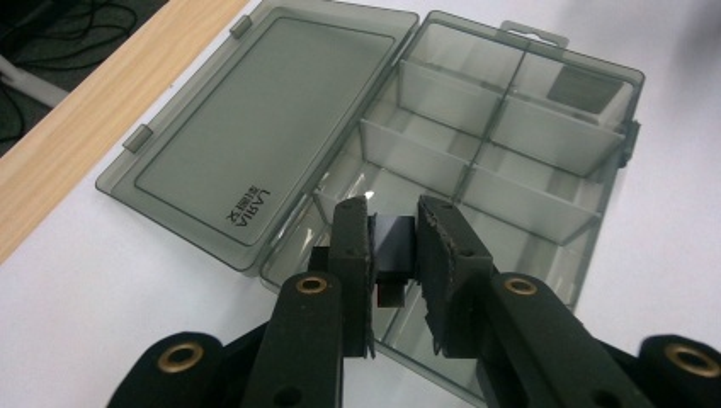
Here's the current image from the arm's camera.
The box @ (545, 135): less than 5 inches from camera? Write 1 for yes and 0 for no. 0
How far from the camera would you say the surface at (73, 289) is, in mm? ~214 millimeters.
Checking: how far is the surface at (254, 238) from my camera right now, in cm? ~19.8 centimeters.
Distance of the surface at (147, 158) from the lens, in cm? ~24.0 centimeters.
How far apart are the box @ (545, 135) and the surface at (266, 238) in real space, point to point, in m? ~0.166 meters.
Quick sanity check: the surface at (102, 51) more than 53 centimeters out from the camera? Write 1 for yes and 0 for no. 1
